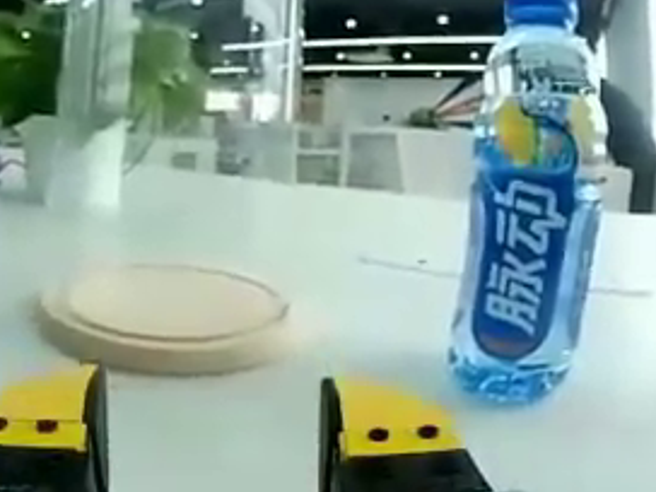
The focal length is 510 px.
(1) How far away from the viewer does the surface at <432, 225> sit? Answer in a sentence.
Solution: It's about 729 millimetres away.
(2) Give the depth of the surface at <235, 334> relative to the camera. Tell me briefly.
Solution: 270 millimetres, roughly.
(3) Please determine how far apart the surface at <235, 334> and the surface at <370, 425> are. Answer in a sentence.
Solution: I'd say 185 millimetres.
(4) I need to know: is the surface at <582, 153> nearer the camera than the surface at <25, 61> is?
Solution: yes
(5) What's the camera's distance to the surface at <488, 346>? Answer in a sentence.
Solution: It's roughly 243 millimetres from the lens.
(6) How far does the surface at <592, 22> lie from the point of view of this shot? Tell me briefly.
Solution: Roughly 4404 millimetres from the viewpoint.
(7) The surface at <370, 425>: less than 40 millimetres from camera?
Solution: no
